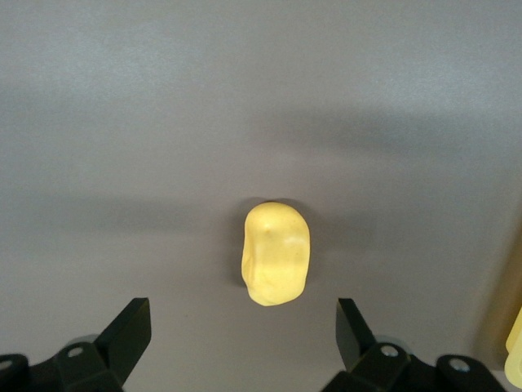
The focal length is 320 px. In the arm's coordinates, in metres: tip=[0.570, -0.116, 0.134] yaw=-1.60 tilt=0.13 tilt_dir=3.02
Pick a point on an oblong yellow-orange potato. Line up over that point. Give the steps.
Oblong yellow-orange potato: at (276, 249)
Where the gripper would land: (252, 250)
Gap right in the image ≈ 0.020 m
Gap up in the image ≈ 0.004 m
Image right, in the arm's axes = (cos(yaw), sin(yaw)) = (cos(-1.60), sin(-1.60)) = (-0.029, -1.000)
Image up, in the arm's axes = (-sin(yaw), cos(yaw)) = (1.000, -0.029)
Move = gap right · image right + gap up · image up = 0.020 · (-0.029, -1.000) + 0.004 · (1.000, -0.029) = (0.003, -0.020) m
New position = tip + move = (0.570, -0.116) + (0.003, -0.020) = (0.573, -0.136) m
Distance to move = √(0.003² + (-0.020)²) = 0.02022 m
Already lined up (within 0.02 m)? 0.02022 ≥ 0.02, so no
